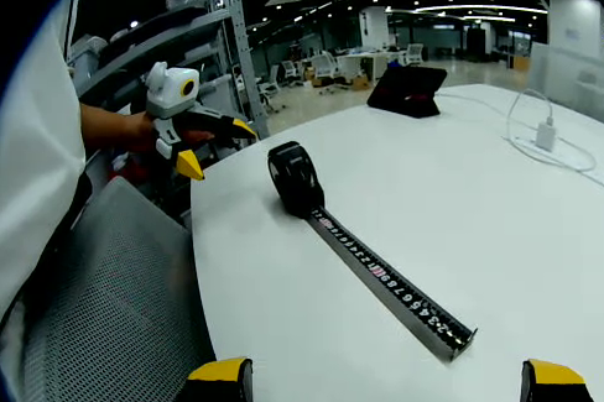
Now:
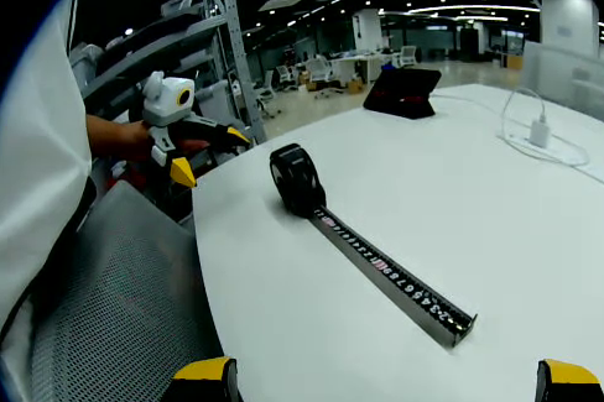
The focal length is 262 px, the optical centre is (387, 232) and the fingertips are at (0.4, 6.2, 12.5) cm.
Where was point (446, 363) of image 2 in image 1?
[443, 376]
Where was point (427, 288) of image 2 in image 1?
[426, 298]
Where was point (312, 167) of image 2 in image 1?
[311, 166]
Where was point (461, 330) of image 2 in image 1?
[459, 345]
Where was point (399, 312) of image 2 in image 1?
[396, 322]
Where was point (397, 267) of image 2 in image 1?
[396, 275]
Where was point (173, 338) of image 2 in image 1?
[167, 339]
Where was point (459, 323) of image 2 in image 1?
[459, 336]
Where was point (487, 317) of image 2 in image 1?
[487, 329]
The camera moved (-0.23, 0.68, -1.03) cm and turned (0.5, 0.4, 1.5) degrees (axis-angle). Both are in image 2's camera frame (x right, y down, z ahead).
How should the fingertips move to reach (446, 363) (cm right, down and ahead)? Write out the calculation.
Same point in image 1: (443, 376)
Lens distortion: too large to triangulate
Depth: about 17.8 cm
Right of the camera: about 4.4 cm
Down from the camera: about 9.9 cm
From the fingertips = (right, down, depth) - fingertips = (4.4, 9.9, 17.8) - (0.4, 6.2, 12.5) = (4.0, 3.7, 5.3) cm
Between the fingers? no
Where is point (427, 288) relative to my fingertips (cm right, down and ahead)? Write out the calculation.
Same point in image 1: (426, 298)
Lens distortion: small
With the camera's turn undone = (426, 298) rotated by (-0.5, -0.4, -1.5) degrees = (426, 299)
Parallax in y = 299 - 288 = 11 px
Pixels from centre = 299 - 232 = 67 px
Depth = (focal length * move down - pixels from centre * move ahead) / parallax = (262 * 0.68 - 67 * (-1.03)) / 11 = (178.16 - (-69.01)) / 11 = 247.17 / 11 = 22.5 cm
Right of the camera: about 3.5 cm
Down from the camera: about 5.0 cm
From the fingertips = (right, down, depth) - fingertips = (3.5, 5.0, 22.5) - (0.4, 6.2, 12.5) = (3.1, -1.2, 10.0) cm
Between the fingers? no
